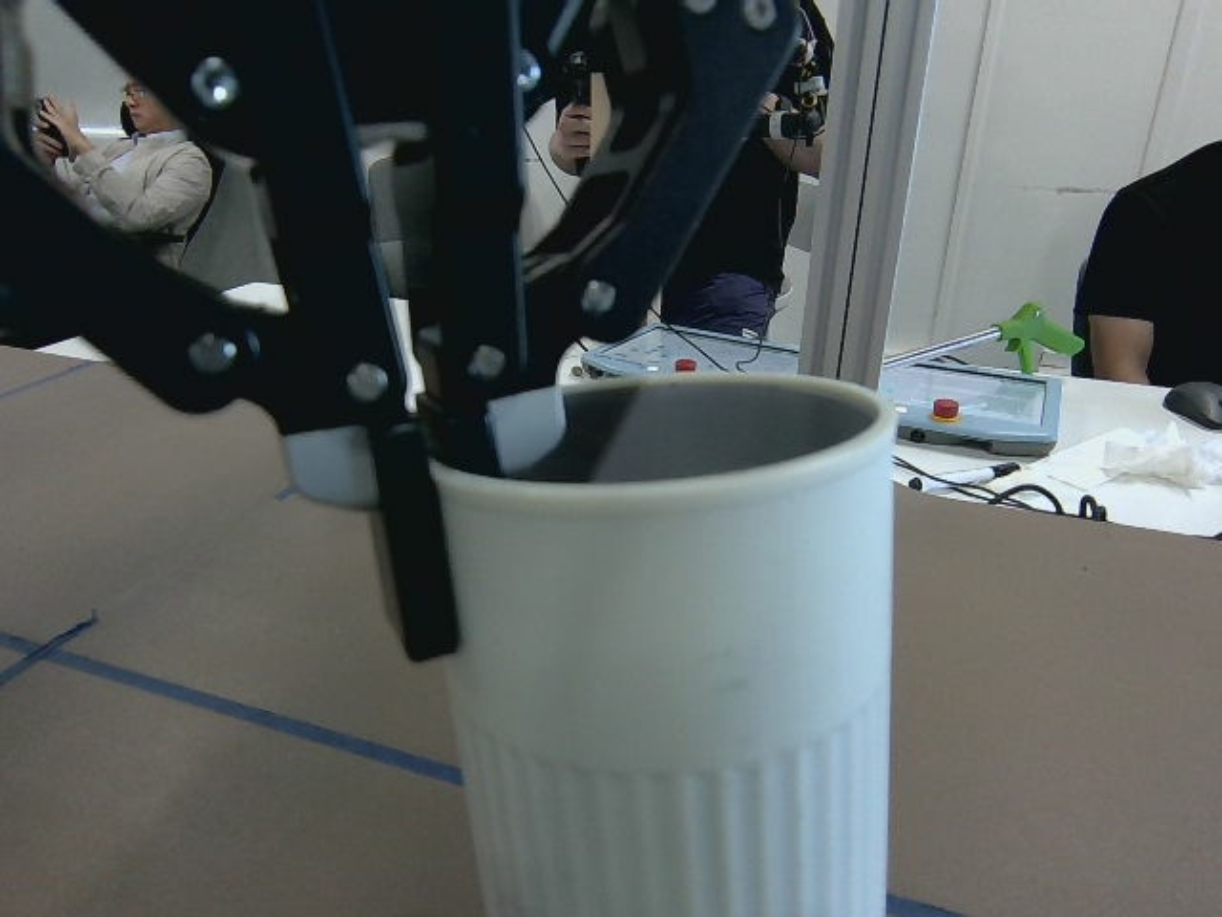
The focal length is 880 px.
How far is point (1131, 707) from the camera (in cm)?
48.2
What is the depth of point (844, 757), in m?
0.150
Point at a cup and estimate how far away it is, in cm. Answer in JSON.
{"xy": [669, 673], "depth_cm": 13.9}
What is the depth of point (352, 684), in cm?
49.0
